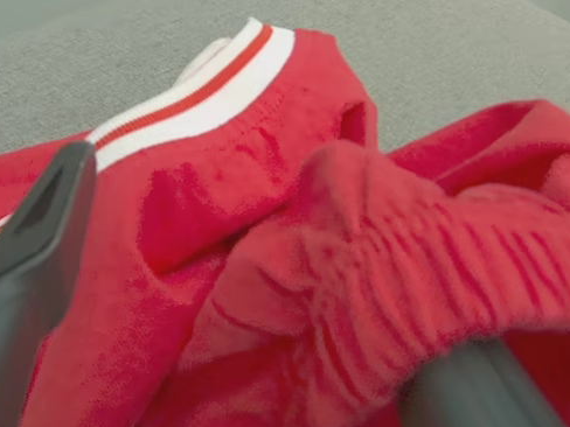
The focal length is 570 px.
Please report the distance between the lens and the spot at pixel (224, 231). A rough figure will do. -> It's 0.13 m away.
Which lies at a shorter distance from the camera: the spot at pixel (30, 224) or the spot at pixel (486, 5)? -> The spot at pixel (30, 224) is nearer the lens.
Which sits further from the lens, the spot at pixel (460, 39) or the spot at pixel (144, 218)? -> The more distant is the spot at pixel (460, 39).
What's the length of the vector from the spot at pixel (224, 231) to the spot at pixel (486, 5)? A rough figure will do. -> Estimated: 0.47 m.
How far is the spot at pixel (144, 218) to the spot at pixel (449, 61)? A rough figure will do. -> It's about 0.35 m.
Report the depth value at the spot at pixel (511, 67). A rough figure will do. -> It's about 0.44 m away.
